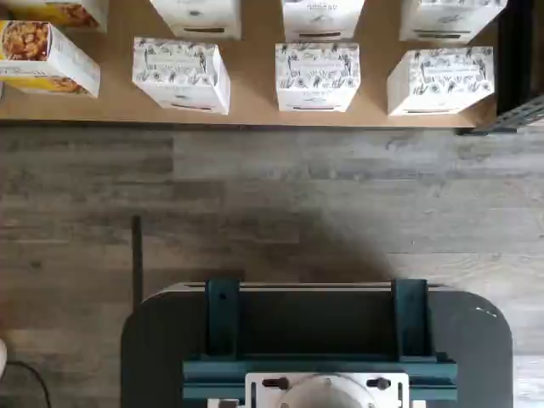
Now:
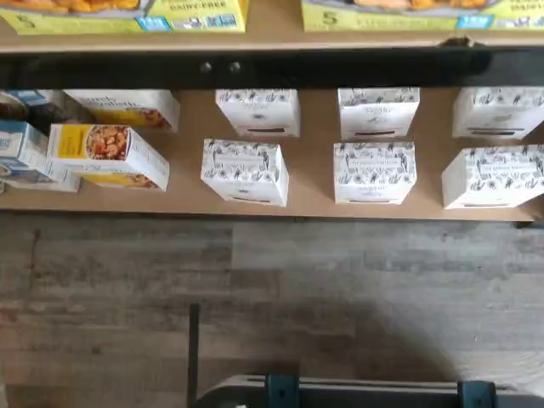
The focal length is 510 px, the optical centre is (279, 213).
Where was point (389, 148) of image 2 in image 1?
[333, 49]
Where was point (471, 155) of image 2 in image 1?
[415, 57]
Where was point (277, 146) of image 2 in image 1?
[215, 46]
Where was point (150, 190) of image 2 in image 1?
[79, 96]
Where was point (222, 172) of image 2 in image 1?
[155, 75]
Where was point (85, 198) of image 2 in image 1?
[8, 105]
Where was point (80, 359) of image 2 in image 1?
[19, 274]
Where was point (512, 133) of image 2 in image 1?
[459, 36]
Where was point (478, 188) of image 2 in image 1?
[421, 92]
